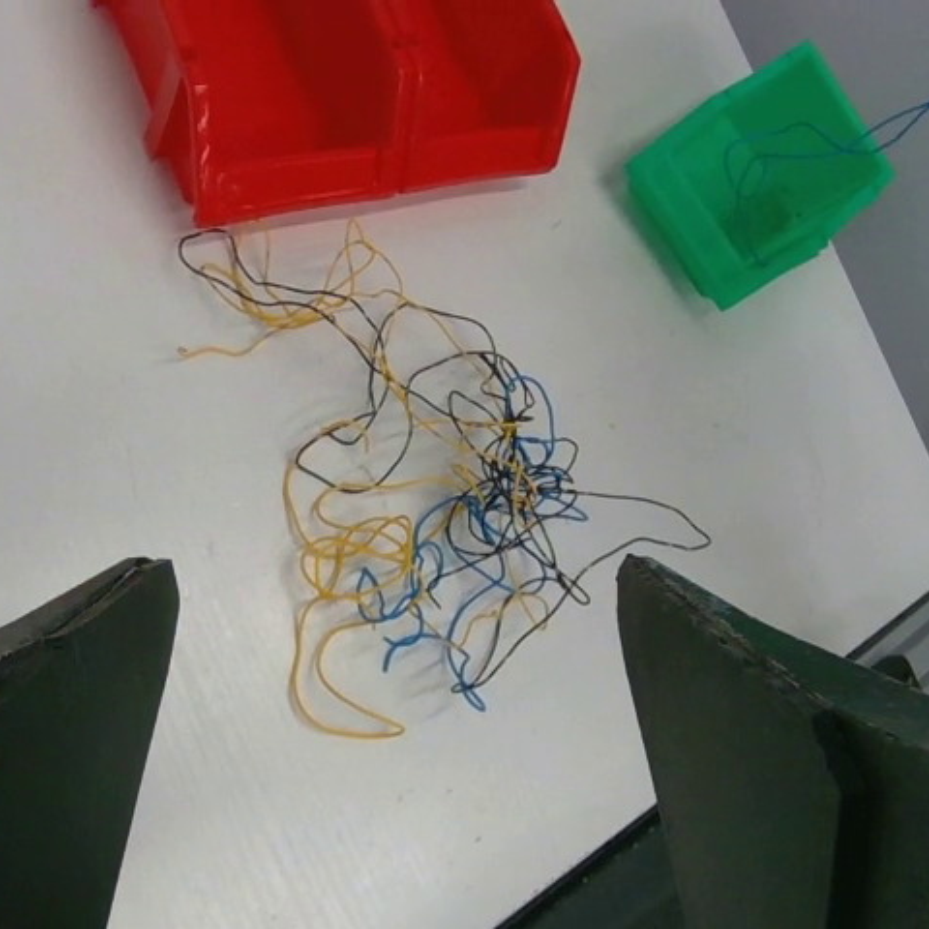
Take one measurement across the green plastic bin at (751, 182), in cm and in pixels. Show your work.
Real span ≈ 12.0 cm
Edges: (706, 104), (807, 260)
Span in the image = √((807 − 706)² + (260 − 104)²) = 186 px
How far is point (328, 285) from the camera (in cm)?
46.5
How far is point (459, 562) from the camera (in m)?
0.46
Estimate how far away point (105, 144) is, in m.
0.43
